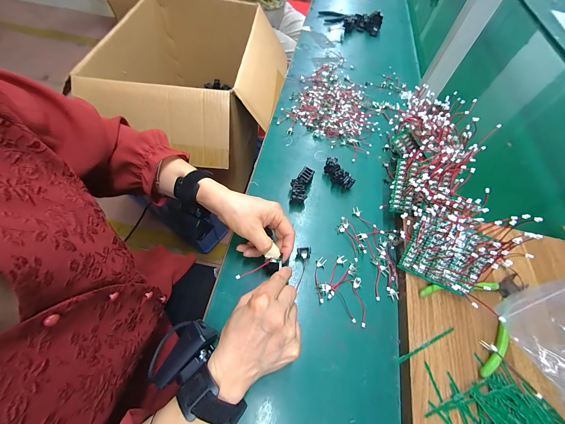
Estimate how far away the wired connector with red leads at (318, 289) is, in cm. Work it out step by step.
Endpoints: (322, 257), (319, 302)
Real size ≈ 6.6 cm
Size in pixels = √((322 − 319)² + (302 − 257)²) = 45 px
Focal length ≈ 240 px
Depth = focal length × real size ÷ size in pixels = 240 × 6.6 ÷ 45 = 35.2 cm
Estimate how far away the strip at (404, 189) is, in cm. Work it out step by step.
Endpoints: (404, 158), (401, 213)
Real size ≈ 8.4 cm
Size in pixels = √((404 − 401)² + (213 − 158)²) = 55 px
Depth = focal length × real size ÷ size in pixels = 240 × 8.4 ÷ 55 = 36.7 cm
